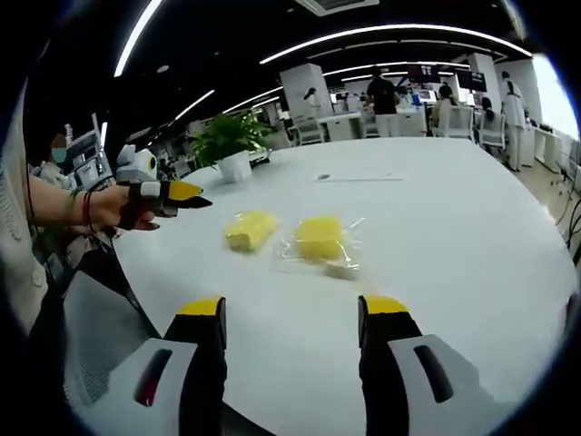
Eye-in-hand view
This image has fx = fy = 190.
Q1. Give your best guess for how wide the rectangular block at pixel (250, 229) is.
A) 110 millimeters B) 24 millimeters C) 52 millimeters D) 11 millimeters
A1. A

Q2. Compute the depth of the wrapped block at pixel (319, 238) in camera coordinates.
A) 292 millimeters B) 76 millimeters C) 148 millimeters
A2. A

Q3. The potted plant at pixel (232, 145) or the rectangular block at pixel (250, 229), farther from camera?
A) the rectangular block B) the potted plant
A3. B

